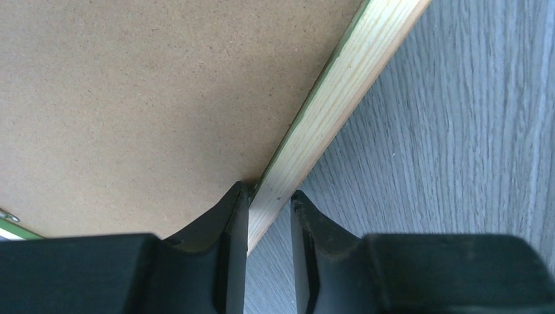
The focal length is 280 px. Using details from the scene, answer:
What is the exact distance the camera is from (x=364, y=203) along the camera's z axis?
6.01 inches

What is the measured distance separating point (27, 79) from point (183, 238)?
0.467 feet

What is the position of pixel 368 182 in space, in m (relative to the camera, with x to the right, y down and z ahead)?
(0.047, 0.013, 0.144)

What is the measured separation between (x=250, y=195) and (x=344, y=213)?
5.5 cm

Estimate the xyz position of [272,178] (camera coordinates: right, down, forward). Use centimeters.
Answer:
(-0.2, 1.0, 12.9)

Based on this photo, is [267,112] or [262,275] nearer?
[267,112]

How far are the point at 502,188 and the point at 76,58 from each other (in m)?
0.21

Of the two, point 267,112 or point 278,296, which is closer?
point 267,112

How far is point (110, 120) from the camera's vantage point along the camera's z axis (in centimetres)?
15.1

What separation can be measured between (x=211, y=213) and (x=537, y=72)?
12.7 centimetres

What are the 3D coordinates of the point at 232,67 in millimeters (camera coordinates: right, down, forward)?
(-19, -37, 117)

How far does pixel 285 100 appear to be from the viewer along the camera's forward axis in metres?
0.12

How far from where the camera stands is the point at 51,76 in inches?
5.61

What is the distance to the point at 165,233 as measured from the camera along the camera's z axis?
20.2 cm

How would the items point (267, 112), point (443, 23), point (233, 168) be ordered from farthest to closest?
point (233, 168) > point (267, 112) > point (443, 23)

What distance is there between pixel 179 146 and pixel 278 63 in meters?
0.07

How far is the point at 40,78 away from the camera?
14.5cm

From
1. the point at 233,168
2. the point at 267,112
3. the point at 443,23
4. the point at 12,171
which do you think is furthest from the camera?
the point at 12,171

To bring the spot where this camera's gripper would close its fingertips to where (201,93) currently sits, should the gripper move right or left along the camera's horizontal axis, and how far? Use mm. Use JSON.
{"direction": "left", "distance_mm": 31}

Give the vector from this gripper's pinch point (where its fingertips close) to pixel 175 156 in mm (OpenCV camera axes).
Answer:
(-53, -19, 6)

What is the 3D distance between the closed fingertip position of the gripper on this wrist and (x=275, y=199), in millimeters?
13

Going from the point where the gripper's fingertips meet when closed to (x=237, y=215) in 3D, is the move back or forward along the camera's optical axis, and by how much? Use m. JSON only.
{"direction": "back", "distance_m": 0.049}

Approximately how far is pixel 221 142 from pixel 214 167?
0.058 ft

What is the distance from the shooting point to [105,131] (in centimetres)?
15.7

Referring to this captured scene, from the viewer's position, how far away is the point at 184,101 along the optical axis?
13.3 centimetres

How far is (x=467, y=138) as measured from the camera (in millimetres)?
119

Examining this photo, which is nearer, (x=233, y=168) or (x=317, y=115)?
(x=317, y=115)
